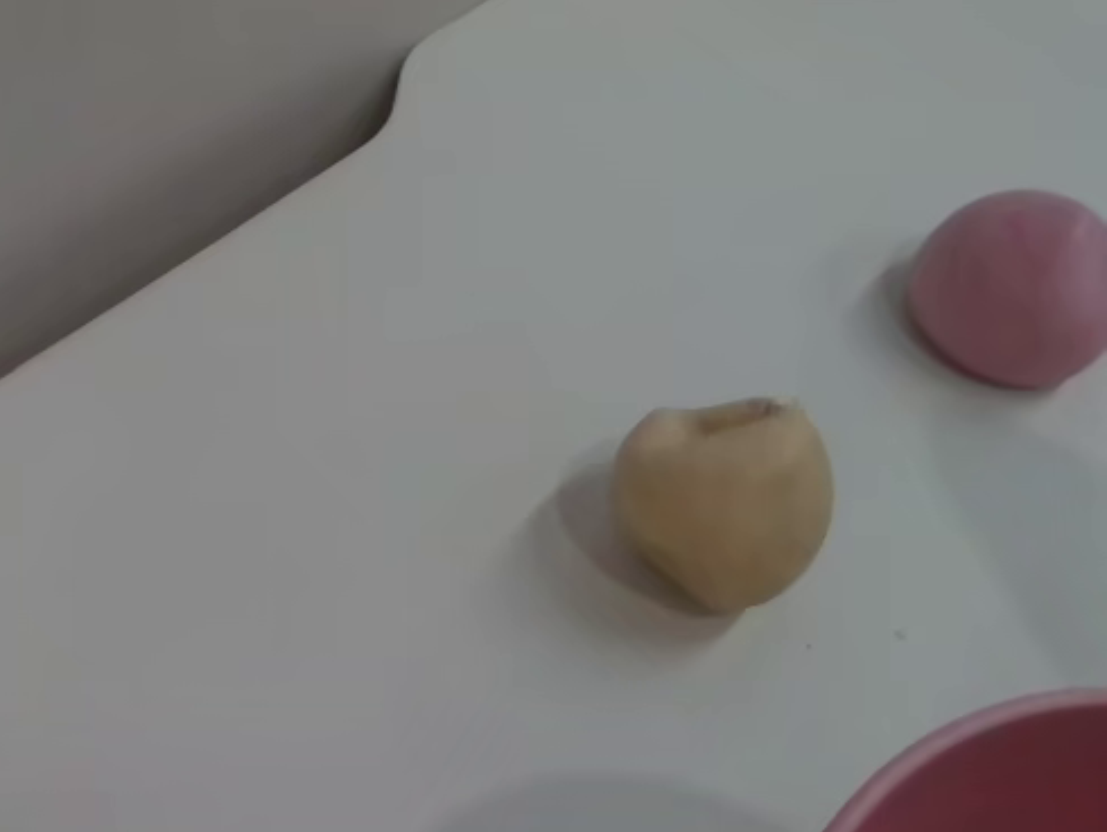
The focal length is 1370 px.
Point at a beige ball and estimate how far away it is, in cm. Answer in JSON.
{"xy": [724, 503], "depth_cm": 34.6}
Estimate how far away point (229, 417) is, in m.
0.39
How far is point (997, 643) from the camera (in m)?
0.39
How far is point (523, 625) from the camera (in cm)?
36.5
